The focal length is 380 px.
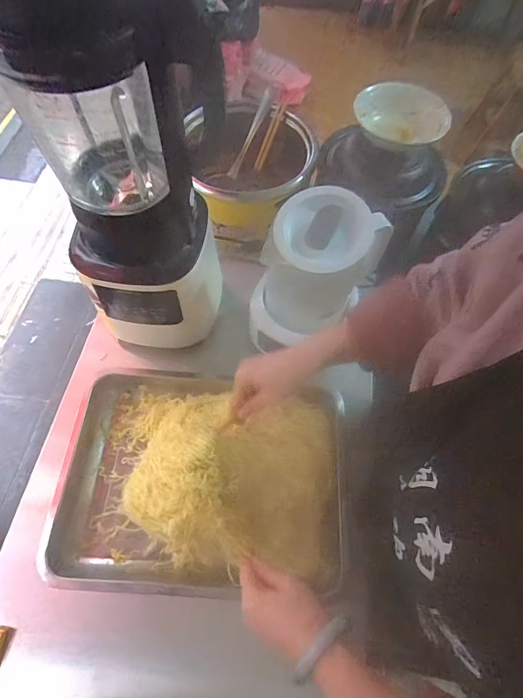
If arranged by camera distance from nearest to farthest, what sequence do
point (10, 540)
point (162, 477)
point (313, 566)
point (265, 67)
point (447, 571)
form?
point (447, 571), point (162, 477), point (313, 566), point (10, 540), point (265, 67)

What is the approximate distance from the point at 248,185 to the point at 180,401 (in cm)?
47.8

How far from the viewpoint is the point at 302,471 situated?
51.7 cm

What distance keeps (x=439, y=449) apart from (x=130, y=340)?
506 mm

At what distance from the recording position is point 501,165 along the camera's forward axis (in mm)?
752

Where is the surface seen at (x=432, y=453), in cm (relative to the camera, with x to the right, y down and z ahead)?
(14.6, 8.9, 32.8)

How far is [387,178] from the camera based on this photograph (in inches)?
29.54

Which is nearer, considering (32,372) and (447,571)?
(447,571)

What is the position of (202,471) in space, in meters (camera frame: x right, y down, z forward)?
(-0.066, 0.139, 0.434)

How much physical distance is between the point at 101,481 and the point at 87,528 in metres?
0.062

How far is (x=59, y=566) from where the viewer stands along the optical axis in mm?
493

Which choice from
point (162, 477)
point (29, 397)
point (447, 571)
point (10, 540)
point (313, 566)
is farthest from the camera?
point (29, 397)

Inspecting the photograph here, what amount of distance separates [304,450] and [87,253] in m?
0.387

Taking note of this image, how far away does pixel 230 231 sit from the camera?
0.795 metres

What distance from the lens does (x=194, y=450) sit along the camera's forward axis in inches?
17.30

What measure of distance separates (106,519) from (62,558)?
0.066 meters

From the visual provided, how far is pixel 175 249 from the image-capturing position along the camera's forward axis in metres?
0.501

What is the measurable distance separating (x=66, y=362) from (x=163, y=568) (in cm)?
145.7

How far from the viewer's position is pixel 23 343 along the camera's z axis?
1.656 m

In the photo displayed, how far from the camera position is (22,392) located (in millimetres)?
1630

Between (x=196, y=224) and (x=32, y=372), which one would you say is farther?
(x=32, y=372)

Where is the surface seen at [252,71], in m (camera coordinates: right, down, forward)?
(-0.048, -1.489, 2.066)

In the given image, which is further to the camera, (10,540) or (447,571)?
(10,540)
